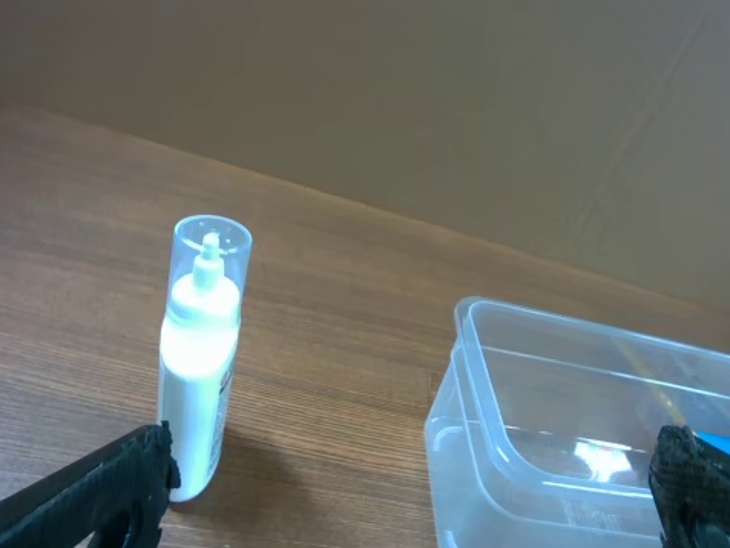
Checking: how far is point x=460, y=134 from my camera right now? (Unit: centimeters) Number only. 55.5
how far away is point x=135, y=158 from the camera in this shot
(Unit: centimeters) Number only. 54.5
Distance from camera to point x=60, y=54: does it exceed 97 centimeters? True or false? False.
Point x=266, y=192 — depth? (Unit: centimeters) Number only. 56.4
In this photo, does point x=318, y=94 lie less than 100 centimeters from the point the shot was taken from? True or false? True.
